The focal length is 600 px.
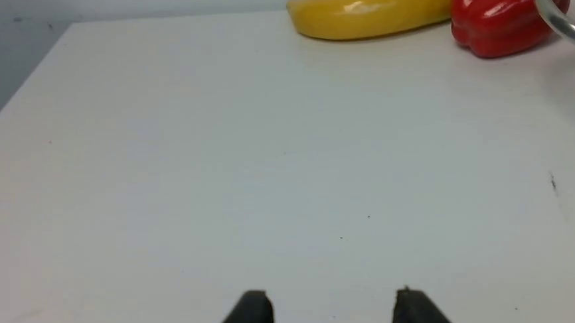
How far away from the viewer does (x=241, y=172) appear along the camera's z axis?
1.201ft

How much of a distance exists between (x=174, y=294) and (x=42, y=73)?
27.2cm

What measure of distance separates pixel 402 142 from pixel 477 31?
0.368 feet

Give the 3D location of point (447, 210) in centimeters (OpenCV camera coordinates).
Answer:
(8.7, 2.7, 32.0)

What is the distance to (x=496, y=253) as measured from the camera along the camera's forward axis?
293 millimetres

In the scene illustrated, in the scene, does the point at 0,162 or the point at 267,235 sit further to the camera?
the point at 0,162

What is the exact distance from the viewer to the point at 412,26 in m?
0.474

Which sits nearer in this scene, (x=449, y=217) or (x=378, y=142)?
(x=449, y=217)

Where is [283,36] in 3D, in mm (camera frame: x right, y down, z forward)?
(-3, -103, 500)

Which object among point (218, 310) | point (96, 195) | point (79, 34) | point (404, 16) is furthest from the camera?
point (79, 34)

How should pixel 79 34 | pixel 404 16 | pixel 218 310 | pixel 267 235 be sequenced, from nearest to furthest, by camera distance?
pixel 218 310 < pixel 267 235 < pixel 404 16 < pixel 79 34

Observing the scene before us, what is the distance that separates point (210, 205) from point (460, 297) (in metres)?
0.149

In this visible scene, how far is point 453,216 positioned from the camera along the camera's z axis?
316 millimetres

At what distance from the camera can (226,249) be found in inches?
12.50

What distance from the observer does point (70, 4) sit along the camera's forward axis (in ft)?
1.798

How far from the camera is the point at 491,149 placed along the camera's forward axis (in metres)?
0.357

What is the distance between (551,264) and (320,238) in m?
0.115

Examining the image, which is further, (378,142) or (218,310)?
(378,142)

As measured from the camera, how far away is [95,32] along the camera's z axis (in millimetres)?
538

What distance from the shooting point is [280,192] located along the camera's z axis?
348mm

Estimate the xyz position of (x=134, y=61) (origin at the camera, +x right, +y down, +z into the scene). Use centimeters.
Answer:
(-12.2, -8.0, 49.0)

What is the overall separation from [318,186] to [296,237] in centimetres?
4.1

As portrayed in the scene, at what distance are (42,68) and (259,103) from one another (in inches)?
7.52
